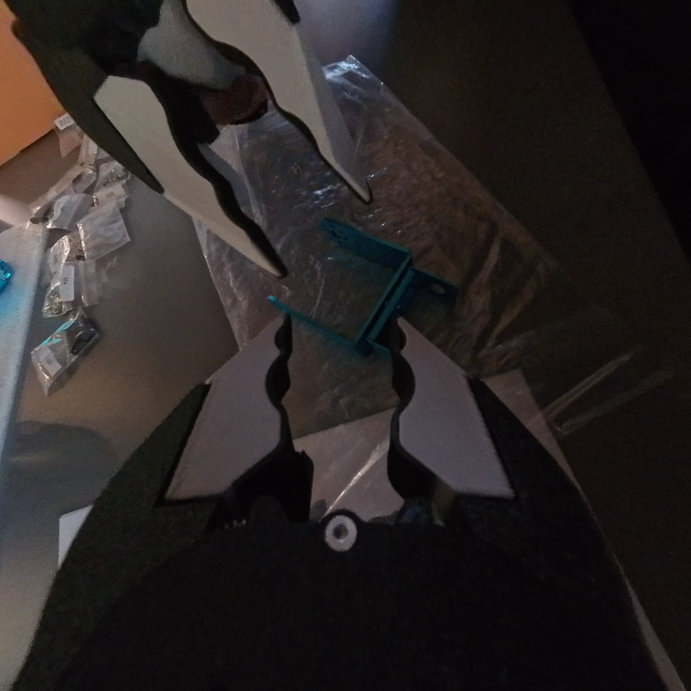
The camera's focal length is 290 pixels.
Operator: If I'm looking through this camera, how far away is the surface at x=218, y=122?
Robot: Roughly 16.9 centimetres
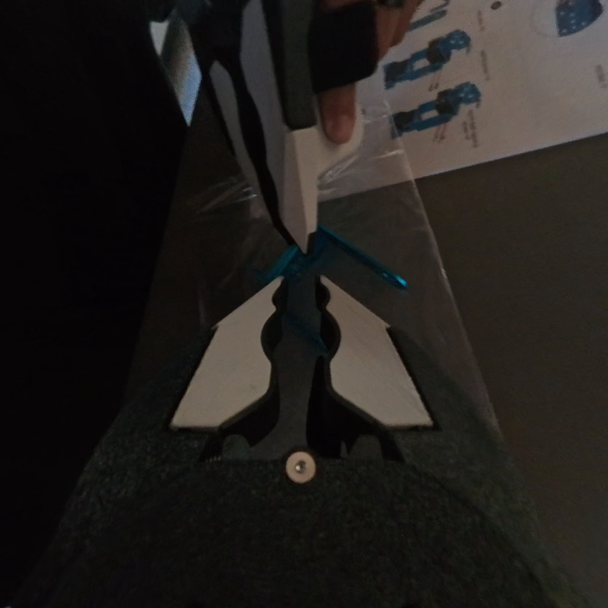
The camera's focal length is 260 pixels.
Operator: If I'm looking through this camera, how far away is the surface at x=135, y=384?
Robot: Roughly 22.2 centimetres
